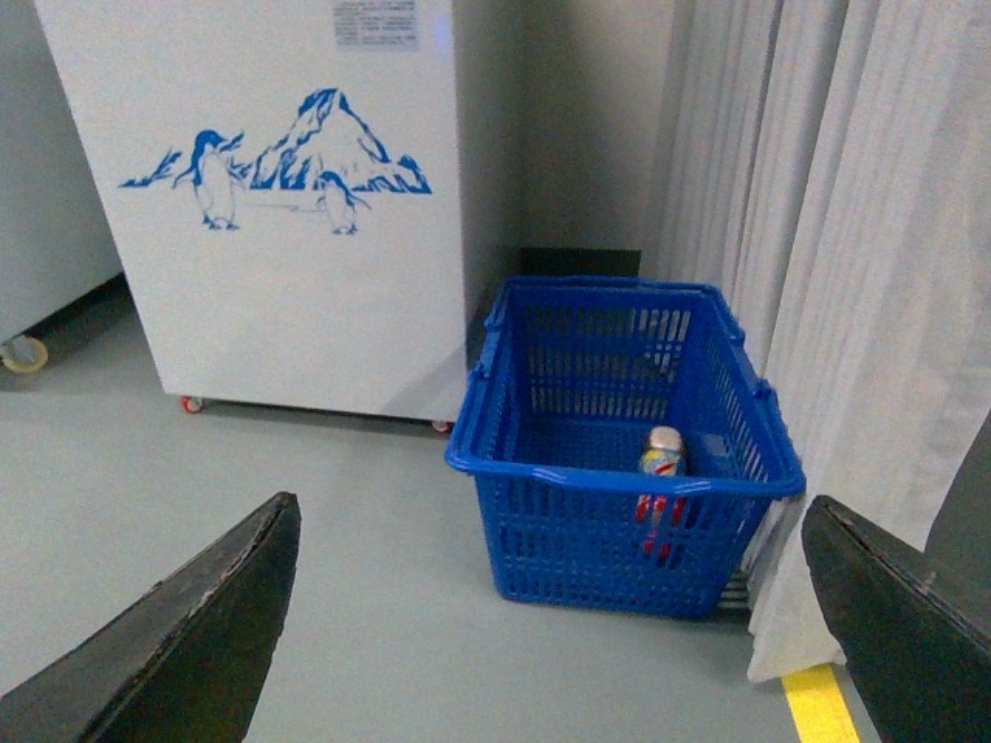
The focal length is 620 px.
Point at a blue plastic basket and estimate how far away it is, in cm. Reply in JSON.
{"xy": [590, 362], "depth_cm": 93.7}
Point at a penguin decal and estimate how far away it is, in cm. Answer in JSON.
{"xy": [211, 174], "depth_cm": 75.7}
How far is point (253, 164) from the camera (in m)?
0.742
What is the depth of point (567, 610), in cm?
71.8
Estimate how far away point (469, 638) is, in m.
0.691
